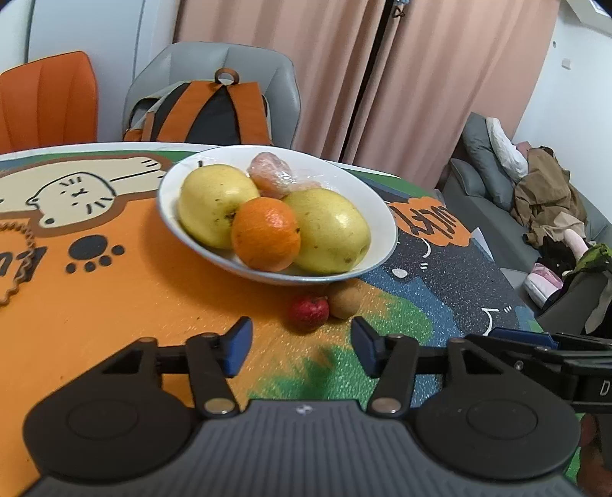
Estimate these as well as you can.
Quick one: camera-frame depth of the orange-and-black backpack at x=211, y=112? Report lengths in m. 0.555 metres
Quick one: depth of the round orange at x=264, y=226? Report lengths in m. 0.150 metres
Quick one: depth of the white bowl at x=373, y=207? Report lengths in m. 0.266 metres
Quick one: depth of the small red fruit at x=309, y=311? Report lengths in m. 0.173 metres
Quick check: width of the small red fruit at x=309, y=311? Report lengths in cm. 2.6 centimetres
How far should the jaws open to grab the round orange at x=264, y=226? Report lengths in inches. 1.5 inches
